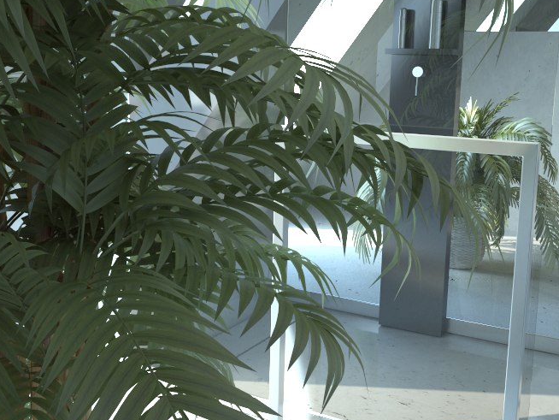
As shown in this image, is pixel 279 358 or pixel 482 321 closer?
pixel 482 321

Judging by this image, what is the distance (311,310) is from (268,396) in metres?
1.52

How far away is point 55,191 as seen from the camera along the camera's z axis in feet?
2.49

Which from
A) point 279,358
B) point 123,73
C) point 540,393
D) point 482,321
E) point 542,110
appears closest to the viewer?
point 123,73

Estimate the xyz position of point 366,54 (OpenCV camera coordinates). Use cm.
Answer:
(22, -39, 189)

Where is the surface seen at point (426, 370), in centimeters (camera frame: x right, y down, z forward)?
(37, 41, 195)

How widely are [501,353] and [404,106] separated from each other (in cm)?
64

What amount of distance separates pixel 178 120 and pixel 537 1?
1.03 meters

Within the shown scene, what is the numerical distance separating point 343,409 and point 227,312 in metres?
0.43

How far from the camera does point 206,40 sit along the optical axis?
563 mm

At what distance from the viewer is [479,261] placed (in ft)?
6.04

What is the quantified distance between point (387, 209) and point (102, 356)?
1.42 meters

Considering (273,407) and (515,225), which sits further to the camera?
(273,407)

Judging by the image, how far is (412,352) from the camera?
196cm

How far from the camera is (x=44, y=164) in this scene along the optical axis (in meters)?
0.76

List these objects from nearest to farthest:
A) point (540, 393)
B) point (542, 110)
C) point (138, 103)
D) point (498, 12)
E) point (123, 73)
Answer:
point (498, 12) < point (123, 73) < point (542, 110) < point (138, 103) < point (540, 393)

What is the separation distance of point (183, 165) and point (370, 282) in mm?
1264

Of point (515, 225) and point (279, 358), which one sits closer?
point (515, 225)

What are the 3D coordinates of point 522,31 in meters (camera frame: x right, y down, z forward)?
(0.55, -0.40, 1.71)

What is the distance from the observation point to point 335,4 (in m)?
1.91

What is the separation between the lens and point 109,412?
1.78ft

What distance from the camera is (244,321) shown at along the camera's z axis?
86.7 inches

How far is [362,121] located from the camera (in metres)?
1.93
